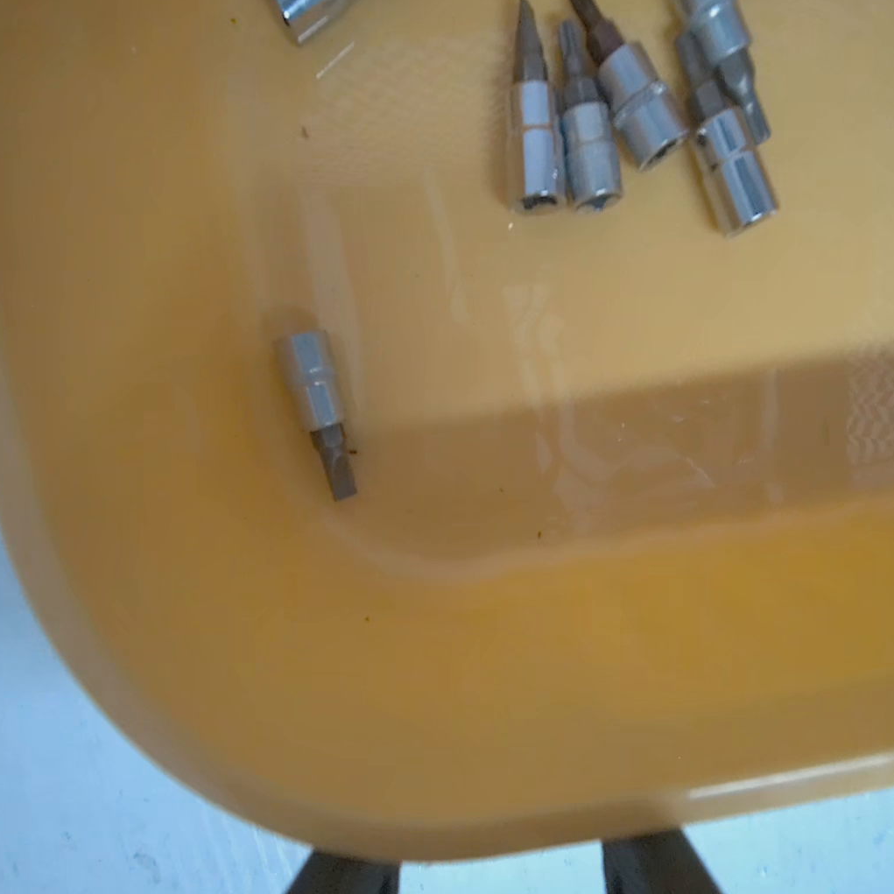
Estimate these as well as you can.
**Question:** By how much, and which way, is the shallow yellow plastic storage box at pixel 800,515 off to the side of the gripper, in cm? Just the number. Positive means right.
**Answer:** 8.2

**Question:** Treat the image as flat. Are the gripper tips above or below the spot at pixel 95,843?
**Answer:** above

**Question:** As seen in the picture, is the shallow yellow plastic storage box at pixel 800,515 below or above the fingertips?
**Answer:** above

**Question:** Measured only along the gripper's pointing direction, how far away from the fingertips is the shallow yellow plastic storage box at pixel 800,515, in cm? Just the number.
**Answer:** 5.3

